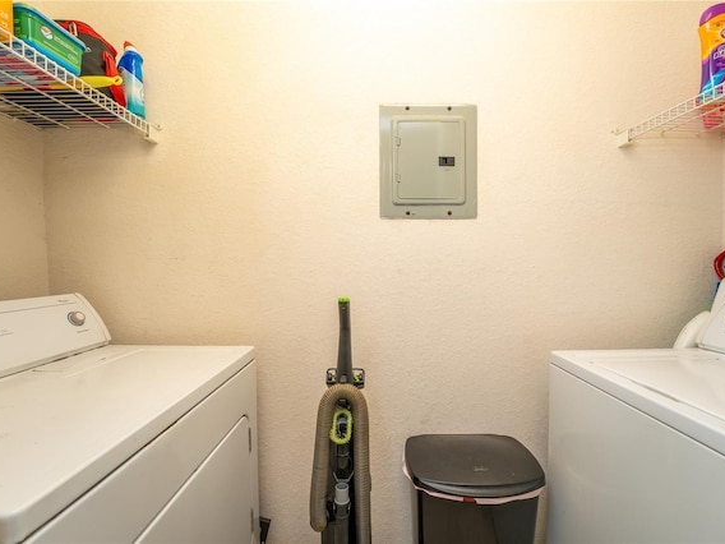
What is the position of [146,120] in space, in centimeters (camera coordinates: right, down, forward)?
(-76, -54, 124)

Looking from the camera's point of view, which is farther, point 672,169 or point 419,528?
point 672,169

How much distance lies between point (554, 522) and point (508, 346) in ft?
1.86

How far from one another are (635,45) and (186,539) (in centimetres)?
201

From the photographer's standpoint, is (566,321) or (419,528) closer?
(419,528)

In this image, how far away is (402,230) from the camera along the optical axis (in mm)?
1248

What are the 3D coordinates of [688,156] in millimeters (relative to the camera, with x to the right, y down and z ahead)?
(1201, -424, 1230)

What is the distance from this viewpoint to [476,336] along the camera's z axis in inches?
49.3

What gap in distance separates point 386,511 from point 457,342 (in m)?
0.67

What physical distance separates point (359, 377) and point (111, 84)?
1203 mm

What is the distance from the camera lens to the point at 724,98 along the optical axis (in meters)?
0.95

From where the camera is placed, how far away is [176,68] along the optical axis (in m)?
1.25

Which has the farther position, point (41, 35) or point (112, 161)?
point (112, 161)

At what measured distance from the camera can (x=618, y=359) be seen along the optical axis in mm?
1031

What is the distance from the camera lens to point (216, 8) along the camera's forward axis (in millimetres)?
1241

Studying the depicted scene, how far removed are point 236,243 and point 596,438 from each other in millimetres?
1265

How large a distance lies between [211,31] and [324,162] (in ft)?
2.02

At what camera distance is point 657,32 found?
122cm

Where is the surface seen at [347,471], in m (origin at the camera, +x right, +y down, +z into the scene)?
(-0.04, 0.62, 1.06)

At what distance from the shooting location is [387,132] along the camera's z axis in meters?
1.23

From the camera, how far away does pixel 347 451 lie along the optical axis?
1050mm
